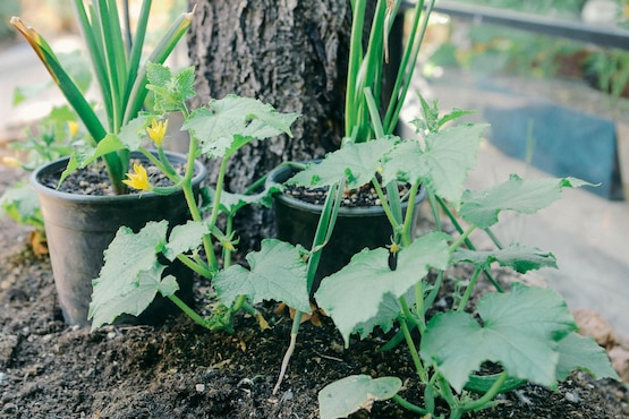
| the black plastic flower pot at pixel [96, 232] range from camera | 1129 millimeters. |
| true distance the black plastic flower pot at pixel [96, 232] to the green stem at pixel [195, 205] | 130 millimeters. |
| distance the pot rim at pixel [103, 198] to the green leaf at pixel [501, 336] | 458 millimeters. |
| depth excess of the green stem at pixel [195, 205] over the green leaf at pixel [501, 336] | 207 millimeters. |
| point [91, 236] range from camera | 1132 millimeters. |
